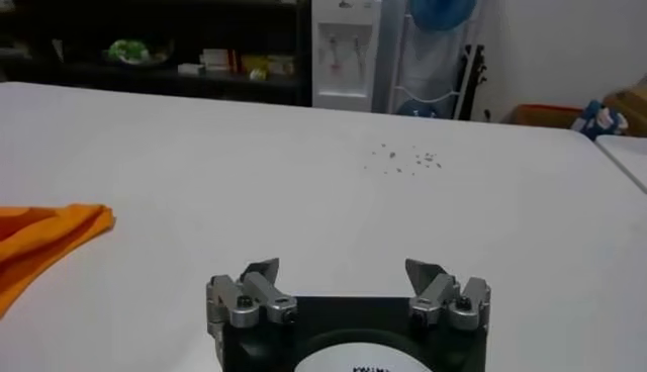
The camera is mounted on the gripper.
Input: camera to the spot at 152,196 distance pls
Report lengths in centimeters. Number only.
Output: 42.0
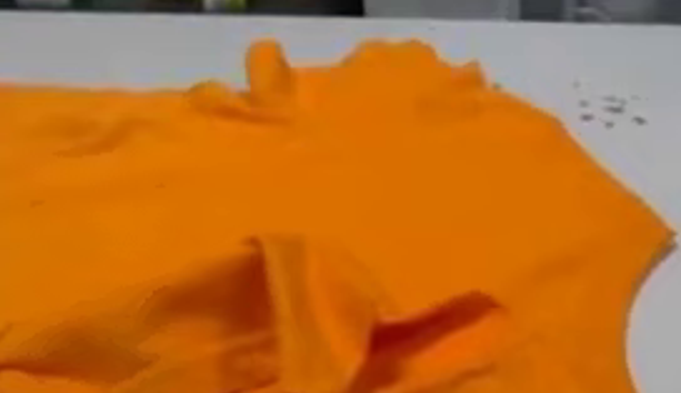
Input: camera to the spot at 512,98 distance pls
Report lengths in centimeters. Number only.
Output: 46.6
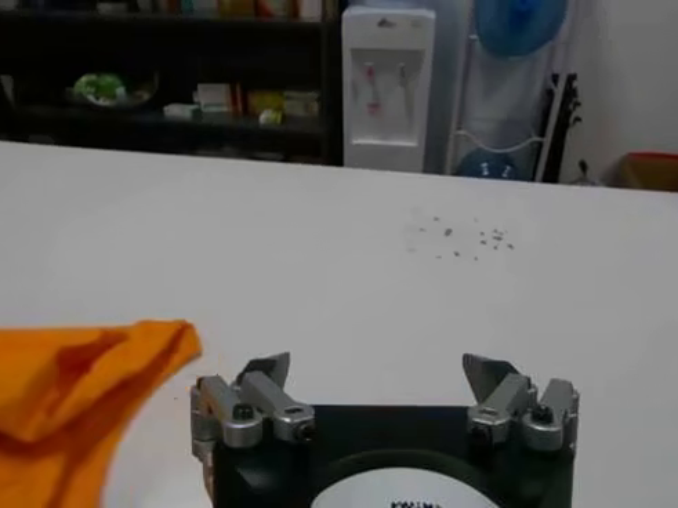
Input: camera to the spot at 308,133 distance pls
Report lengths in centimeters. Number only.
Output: 175.2
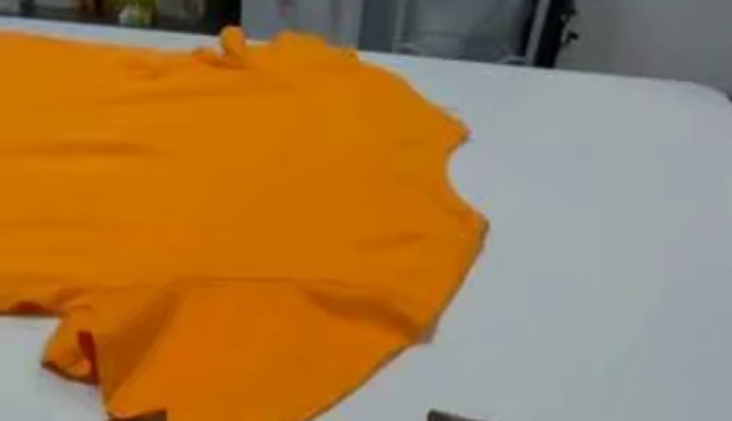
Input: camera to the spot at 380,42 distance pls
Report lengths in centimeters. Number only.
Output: 205.6
